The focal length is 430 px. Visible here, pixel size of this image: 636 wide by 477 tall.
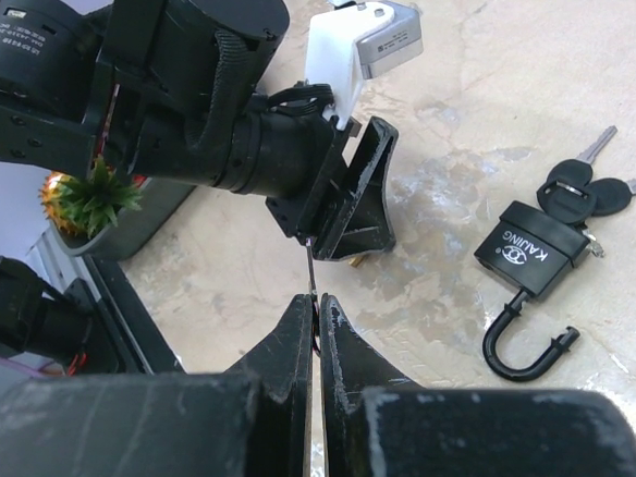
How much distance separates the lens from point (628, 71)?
1.053 feet

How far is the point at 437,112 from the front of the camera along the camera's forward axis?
0.400 metres

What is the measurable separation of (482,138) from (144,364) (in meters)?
0.400

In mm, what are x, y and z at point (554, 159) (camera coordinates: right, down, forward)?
(177, -59, 319)

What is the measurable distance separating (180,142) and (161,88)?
31 millimetres

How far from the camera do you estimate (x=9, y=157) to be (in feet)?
0.692

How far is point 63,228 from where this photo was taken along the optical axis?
55.1 centimetres

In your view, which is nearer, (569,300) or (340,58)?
(340,58)

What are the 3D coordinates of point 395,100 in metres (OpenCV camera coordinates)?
(0.079, -0.139, 0.436)

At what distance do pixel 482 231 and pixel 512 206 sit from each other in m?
0.035

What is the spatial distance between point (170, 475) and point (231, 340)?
38.9cm

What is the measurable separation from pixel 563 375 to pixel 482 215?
0.420ft

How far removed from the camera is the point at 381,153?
26.3cm

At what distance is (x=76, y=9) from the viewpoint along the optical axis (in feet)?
2.015

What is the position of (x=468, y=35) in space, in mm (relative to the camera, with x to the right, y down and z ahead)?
(149, -200, 425)

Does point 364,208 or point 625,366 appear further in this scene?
point 364,208

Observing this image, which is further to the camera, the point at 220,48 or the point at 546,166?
the point at 546,166

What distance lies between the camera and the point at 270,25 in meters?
0.185

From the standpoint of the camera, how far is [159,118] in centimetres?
21.8

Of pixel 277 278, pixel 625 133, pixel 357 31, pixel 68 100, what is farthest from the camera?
pixel 277 278

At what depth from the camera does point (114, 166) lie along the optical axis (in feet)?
0.784

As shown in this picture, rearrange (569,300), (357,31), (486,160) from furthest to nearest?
1. (486,160)
2. (569,300)
3. (357,31)

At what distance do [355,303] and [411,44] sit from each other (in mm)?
196
